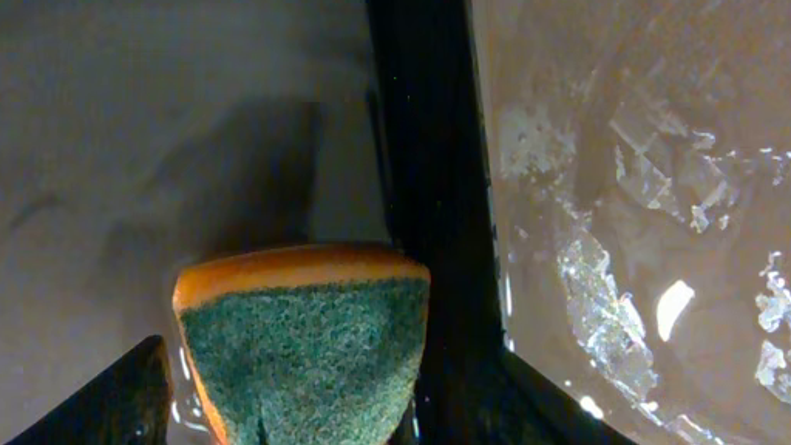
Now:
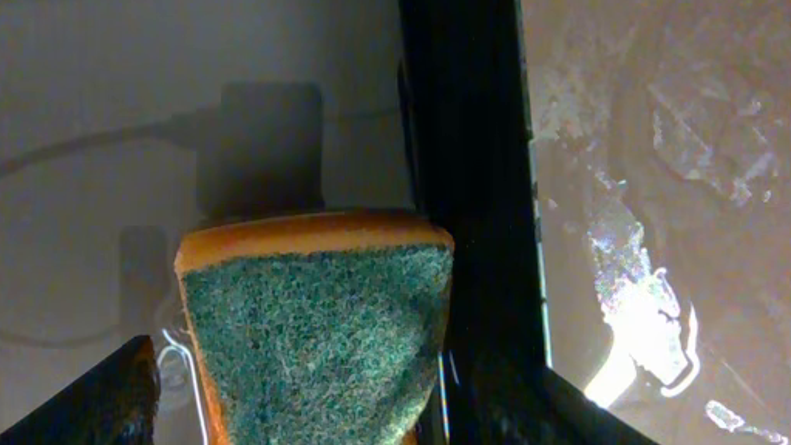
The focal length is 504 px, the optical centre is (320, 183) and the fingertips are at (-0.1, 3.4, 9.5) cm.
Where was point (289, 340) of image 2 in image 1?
[279, 367]
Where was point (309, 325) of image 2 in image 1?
[297, 353]
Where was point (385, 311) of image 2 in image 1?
[366, 340]
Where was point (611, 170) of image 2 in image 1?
[577, 201]
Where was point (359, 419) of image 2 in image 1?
[342, 441]
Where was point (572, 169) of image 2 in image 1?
[541, 200]
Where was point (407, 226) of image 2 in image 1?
[386, 260]
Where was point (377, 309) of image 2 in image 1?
[359, 338]
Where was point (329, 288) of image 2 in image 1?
[315, 319]
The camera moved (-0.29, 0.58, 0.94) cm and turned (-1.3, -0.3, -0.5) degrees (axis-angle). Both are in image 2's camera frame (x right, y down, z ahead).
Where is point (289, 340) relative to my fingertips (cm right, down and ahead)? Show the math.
Match in image 1: (279, 367)
Lens distortion: small
Without the rotation = (279, 367) rotated by (1.3, 0.3, 0.5) degrees = (280, 354)
Disparity in y = 354 - 340 = 14 px
Pixels from centre = 354 - 183 = 171 px
Depth = (focal length * move down - pixels from centre * move ahead) / disparity = (504 * 0.58 - 171 * 0.94) / 14 = (292.32 - 160.74) / 14 = 131.58 / 14 = 9.4 cm
Right of the camera = (x - centre x) * depth / focal length = (289 - 320) * 9.4 / 504 = -0.6 cm
Down from the camera = (y - centre y) * depth / focal length = (340 - 183) * 9.4 / 504 = 2.9 cm
Offset = (right, down, depth) - fingertips = (-0.6, 2.9, 9.4) - (-0.1, 3.4, 9.5) = (-0.5, -0.5, -0.1) cm
Is that point where the fingertips would close? yes
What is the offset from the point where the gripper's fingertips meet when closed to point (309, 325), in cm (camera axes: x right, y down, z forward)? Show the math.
Match in image 1: (297, 353)
Lens distortion: small, but the point shifts too little to triangulate reliably
Depth ~ 8.8 cm
Right of the camera = (x - centre x) * depth / focal length = (309 - 320) * 8.8 / 504 = -0.2 cm
Down from the camera = (y - centre y) * depth / focal length = (325 - 183) * 8.8 / 504 = 2.5 cm
Offset = (right, down, depth) - fingertips = (-0.2, 2.5, 8.8) - (-0.1, 3.4, 9.5) = (-0.1, -0.9, -0.7) cm
Is that point where the fingertips would close? maybe
